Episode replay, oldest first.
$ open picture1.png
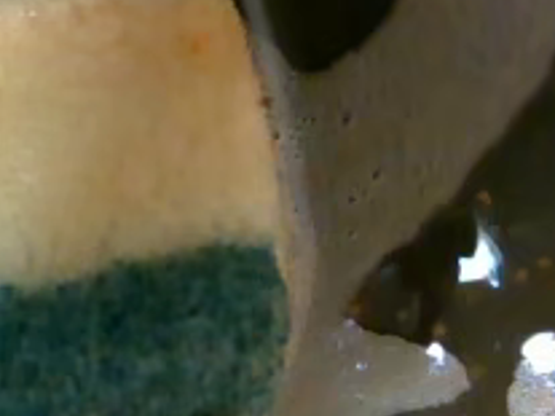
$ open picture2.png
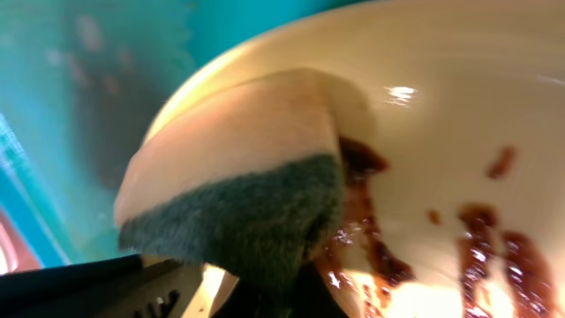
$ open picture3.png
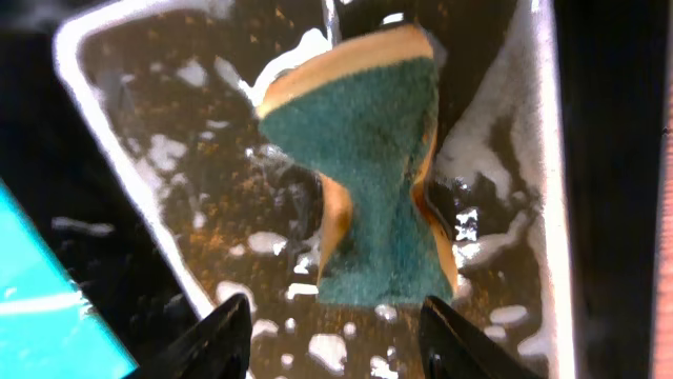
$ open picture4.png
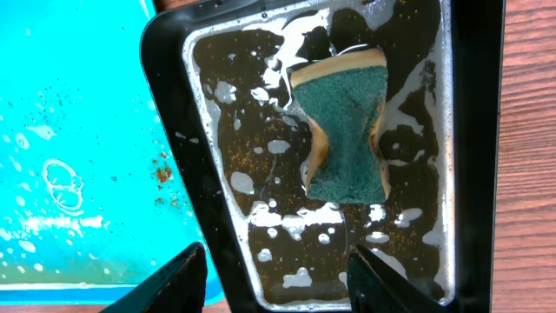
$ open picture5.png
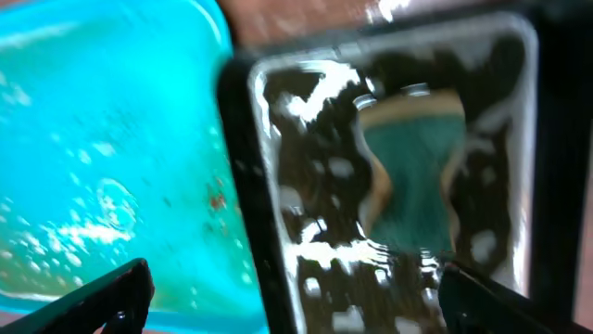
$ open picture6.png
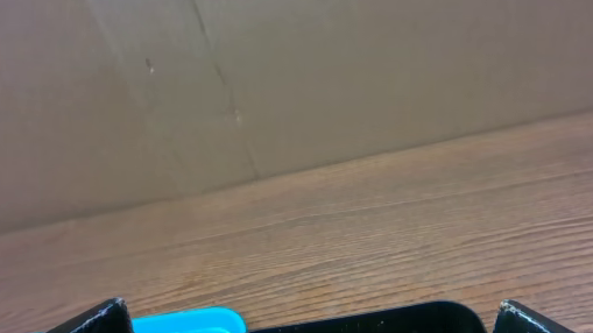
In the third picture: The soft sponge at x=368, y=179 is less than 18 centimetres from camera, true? yes
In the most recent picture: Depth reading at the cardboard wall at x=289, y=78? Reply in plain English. By my estimate, the cardboard wall at x=289, y=78 is 58.7 centimetres from the camera.
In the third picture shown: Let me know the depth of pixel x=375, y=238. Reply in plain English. The camera's distance to pixel x=375, y=238 comes out to 11.5 centimetres.
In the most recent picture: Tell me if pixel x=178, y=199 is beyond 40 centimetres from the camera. yes
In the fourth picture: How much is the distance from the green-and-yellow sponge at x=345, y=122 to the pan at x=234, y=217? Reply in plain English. The distance of the green-and-yellow sponge at x=345, y=122 from the pan at x=234, y=217 is about 12.5 centimetres.
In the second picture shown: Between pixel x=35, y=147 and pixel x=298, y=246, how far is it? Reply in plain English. Taking depth into account, pixel x=298, y=246 and pixel x=35, y=147 are 16.8 centimetres apart.
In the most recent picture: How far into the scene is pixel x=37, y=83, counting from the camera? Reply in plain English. Along the camera's viewing axis, pixel x=37, y=83 is 62.6 centimetres out.
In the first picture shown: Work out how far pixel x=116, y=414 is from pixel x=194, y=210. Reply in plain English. Straight-line distance, pixel x=116, y=414 to pixel x=194, y=210: 1.9 centimetres.
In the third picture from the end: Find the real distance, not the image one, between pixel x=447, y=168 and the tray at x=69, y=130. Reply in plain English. Straight-line distance, pixel x=447, y=168 to the tray at x=69, y=130: 29.9 centimetres.
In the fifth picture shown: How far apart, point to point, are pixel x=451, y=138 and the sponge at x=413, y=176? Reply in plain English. The distance of pixel x=451, y=138 from the sponge at x=413, y=176 is about 2.9 centimetres.
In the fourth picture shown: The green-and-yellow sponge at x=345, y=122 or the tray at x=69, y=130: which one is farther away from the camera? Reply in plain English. Of the green-and-yellow sponge at x=345, y=122 and the tray at x=69, y=130, the one sitting further away is the tray.
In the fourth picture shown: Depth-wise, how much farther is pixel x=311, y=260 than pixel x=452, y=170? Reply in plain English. Depth-wise, pixel x=311, y=260 exceeds pixel x=452, y=170 by 4.8 centimetres.
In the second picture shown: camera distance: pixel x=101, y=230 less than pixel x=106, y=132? no
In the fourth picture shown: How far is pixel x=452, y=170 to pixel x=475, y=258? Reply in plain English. Measured point to point, pixel x=452, y=170 and pixel x=475, y=258 are 6.5 centimetres apart.
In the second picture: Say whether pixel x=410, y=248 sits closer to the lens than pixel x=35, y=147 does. yes
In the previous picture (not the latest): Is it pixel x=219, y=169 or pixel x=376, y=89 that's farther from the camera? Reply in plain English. Of the two, pixel x=219, y=169 and pixel x=376, y=89, the farther is pixel x=219, y=169.
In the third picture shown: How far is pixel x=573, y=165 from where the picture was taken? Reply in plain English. Along the camera's viewing axis, pixel x=573, y=165 is 12.4 centimetres out.
